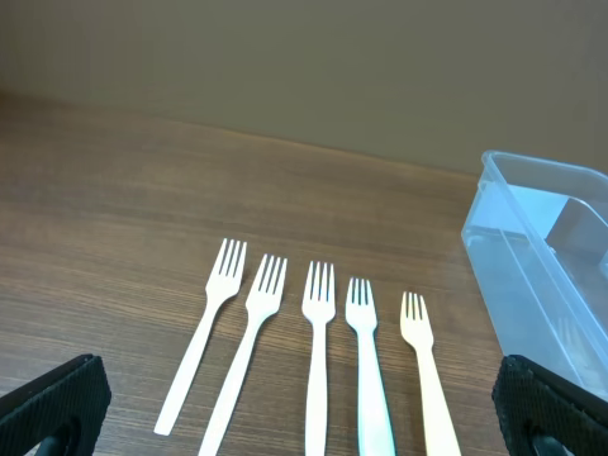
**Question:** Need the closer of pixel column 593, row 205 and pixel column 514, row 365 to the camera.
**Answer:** pixel column 514, row 365

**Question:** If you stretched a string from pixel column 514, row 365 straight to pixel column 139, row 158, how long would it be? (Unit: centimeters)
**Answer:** approximately 50.6 centimeters

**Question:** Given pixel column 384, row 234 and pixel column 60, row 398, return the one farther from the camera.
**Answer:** pixel column 384, row 234

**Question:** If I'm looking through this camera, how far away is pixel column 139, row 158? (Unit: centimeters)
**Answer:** approximately 51.2 centimeters

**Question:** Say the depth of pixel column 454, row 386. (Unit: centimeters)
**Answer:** approximately 30.0 centimeters

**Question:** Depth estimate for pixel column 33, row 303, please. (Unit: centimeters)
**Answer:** approximately 30.5 centimeters

